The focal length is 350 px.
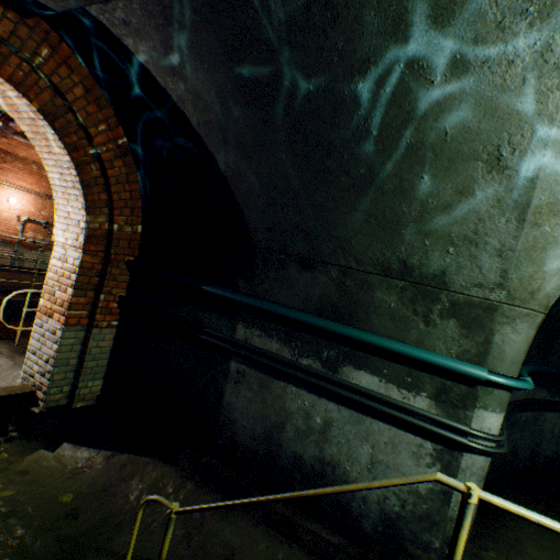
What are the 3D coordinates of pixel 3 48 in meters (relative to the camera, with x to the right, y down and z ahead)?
(-2.62, -2.21, 3.51)

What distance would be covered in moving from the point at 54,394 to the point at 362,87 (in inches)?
200

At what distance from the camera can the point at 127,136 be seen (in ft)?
14.9

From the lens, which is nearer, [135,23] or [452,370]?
[452,370]

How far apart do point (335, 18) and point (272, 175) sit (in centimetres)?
153

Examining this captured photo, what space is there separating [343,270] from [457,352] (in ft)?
4.15

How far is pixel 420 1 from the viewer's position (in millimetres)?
1994

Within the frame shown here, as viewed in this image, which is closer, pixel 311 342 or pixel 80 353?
pixel 311 342

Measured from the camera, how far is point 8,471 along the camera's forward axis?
4083 mm

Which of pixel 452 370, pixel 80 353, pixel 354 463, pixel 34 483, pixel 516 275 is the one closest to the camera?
pixel 516 275

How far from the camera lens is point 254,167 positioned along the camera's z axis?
3.69 metres

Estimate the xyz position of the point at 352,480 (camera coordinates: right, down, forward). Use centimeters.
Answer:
(71, 192, 335)

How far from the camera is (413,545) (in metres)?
3.04

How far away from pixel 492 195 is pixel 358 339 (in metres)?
1.65

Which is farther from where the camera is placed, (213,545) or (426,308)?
(213,545)

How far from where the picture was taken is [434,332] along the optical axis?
3.07 meters

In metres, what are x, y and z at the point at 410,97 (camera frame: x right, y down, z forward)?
(0.95, -1.31, 2.47)

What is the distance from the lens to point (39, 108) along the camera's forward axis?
12.7 ft

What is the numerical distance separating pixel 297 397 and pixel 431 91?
3.00 m

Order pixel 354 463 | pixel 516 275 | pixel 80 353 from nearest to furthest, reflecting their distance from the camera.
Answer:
1. pixel 516 275
2. pixel 354 463
3. pixel 80 353

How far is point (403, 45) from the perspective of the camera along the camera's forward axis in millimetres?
2244

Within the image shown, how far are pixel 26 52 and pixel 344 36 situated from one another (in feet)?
10.4

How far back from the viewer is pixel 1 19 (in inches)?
132
